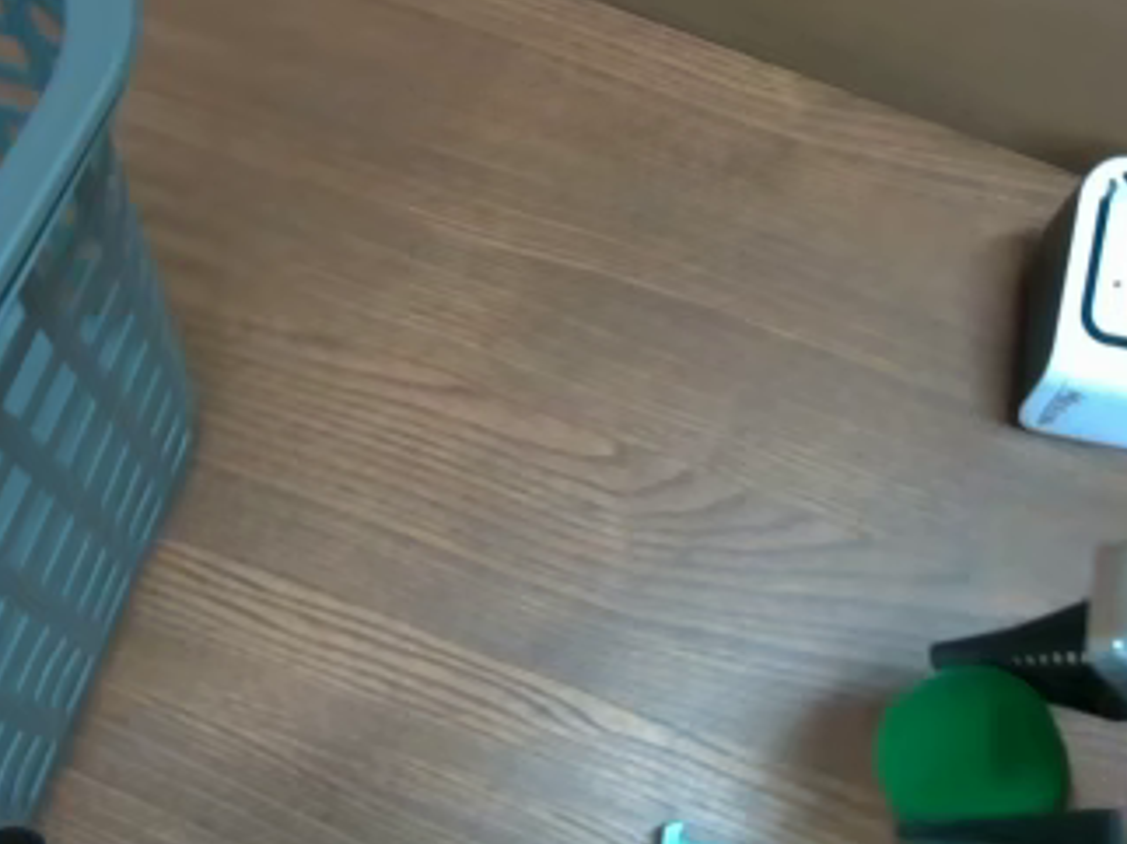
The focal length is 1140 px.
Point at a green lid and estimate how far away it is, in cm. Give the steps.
Position in the image: (971, 758)
Endpoints: (875, 753), (1060, 734)
Apparent size = √((1060 - 875)² + (753 - 734)²) = 186 px
Real size ≈ 6.6 cm
Distance from the camera = focal length × real size / apparent size = 1140 × 6.6 / 186 = 40.5 cm
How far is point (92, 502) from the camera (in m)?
0.410
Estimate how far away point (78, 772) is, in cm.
49.6
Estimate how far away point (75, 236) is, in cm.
33.2
